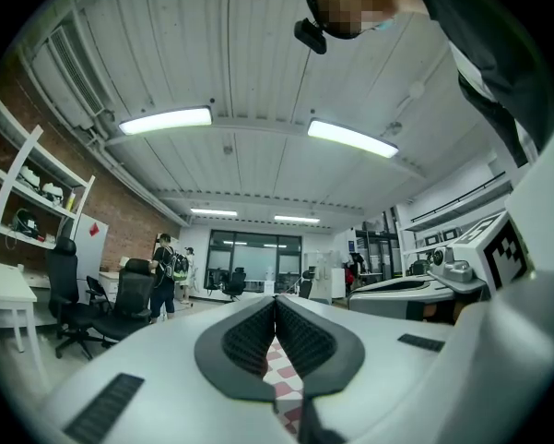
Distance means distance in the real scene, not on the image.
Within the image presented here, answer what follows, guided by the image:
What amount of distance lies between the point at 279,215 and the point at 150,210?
11.684ft

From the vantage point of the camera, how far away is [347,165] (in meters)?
2.243

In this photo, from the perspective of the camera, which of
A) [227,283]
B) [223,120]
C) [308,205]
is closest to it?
[223,120]

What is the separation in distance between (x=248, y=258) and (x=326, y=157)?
4191mm

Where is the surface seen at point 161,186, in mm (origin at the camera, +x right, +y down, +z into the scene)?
(-2958, -922, 2917)

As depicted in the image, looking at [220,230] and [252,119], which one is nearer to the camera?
[252,119]

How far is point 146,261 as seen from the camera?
4.342ft

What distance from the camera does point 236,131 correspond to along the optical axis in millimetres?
1442

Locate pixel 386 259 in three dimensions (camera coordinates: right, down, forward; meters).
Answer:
(4.550, 1.543, 4.805)

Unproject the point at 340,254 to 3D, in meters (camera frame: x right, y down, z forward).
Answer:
(2.511, 1.266, 5.140)

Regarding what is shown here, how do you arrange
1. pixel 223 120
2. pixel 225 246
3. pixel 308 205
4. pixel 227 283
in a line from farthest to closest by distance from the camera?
pixel 225 246 > pixel 227 283 > pixel 308 205 > pixel 223 120

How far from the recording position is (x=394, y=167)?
1.802 meters

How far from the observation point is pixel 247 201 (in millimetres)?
3307

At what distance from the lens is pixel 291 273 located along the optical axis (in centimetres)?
497.4

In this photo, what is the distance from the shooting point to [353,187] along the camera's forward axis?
9.310 feet

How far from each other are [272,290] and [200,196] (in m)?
3.527

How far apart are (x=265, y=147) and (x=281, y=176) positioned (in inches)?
30.64

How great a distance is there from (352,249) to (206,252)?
5635 mm

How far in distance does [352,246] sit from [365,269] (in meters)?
1.063

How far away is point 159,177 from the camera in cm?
255.1

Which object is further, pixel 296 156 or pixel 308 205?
pixel 308 205

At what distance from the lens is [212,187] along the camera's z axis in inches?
120.54

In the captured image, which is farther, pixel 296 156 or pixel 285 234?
pixel 285 234
